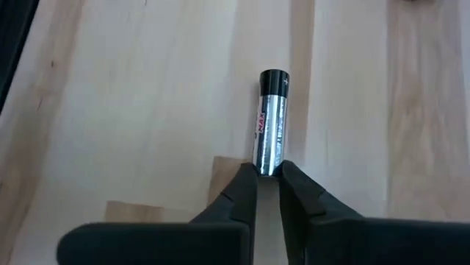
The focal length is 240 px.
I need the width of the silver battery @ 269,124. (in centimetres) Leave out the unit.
1.2

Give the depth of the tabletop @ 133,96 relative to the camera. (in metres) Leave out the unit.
0.109

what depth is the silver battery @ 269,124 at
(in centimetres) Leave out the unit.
9.8

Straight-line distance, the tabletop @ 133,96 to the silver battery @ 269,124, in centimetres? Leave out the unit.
6.4

